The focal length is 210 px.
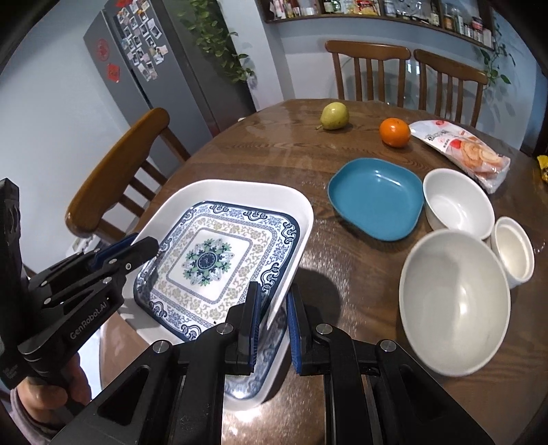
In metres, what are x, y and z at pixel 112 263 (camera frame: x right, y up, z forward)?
(-0.114, -0.020, 0.118)

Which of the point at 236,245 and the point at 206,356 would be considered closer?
the point at 206,356

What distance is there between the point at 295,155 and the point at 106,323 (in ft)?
1.506

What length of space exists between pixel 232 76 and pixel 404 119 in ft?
3.594

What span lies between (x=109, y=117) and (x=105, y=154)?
29.5 centimetres

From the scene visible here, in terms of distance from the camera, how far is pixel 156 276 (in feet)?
0.507

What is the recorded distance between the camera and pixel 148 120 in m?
0.454

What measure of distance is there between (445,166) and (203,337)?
42.6 cm

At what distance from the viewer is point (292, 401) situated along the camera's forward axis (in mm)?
160

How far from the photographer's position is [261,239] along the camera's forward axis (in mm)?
153

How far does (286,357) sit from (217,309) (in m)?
0.110

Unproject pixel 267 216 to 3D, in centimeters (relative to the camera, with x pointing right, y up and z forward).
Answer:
(-0.4, 1.4, 16.5)

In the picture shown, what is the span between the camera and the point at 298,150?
37.4 cm

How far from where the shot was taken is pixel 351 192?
280 millimetres

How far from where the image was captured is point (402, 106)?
2.626 feet

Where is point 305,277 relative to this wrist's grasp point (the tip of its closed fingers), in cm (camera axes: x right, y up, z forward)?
(3.7, -1.2, 10.5)

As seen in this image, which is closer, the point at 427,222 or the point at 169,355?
the point at 169,355

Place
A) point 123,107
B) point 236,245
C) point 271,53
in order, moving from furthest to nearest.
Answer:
point 123,107 > point 271,53 > point 236,245

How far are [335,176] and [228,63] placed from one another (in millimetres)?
1174

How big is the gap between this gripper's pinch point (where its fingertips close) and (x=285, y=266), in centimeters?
1.9

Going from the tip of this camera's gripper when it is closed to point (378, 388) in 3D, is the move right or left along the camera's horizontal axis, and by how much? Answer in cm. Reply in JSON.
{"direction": "right", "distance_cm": 3.6}

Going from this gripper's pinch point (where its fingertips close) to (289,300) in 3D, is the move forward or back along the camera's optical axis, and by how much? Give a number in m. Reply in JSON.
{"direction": "back", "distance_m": 0.024}

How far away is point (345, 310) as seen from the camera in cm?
20.3

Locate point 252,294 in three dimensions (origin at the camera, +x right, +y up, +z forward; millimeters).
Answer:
(-10, -31, 106)

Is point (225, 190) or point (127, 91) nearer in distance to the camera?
point (225, 190)

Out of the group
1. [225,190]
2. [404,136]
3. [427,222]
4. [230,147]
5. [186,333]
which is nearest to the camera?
[186,333]

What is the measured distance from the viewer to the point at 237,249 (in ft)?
0.502
